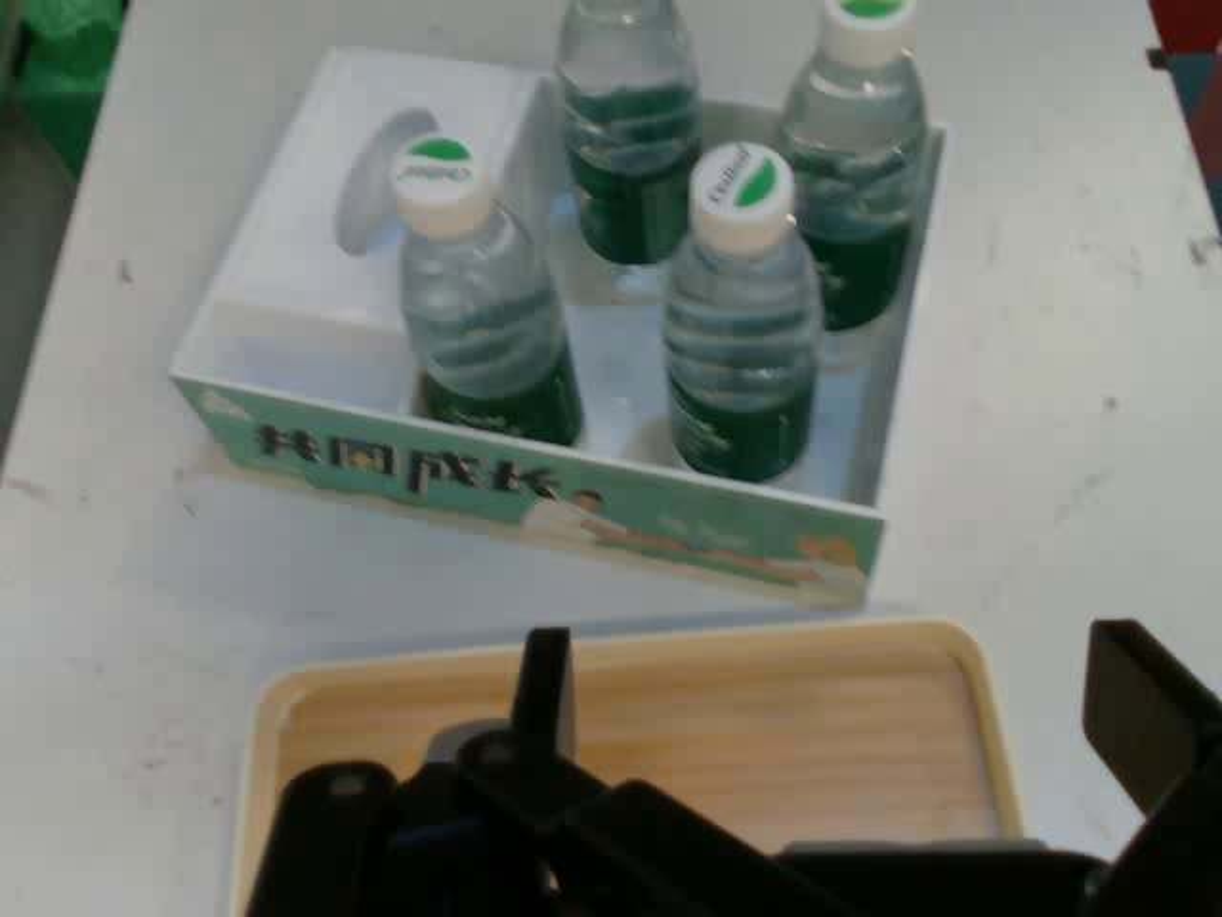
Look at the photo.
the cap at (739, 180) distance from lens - 358mm.
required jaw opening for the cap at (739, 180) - 31mm.
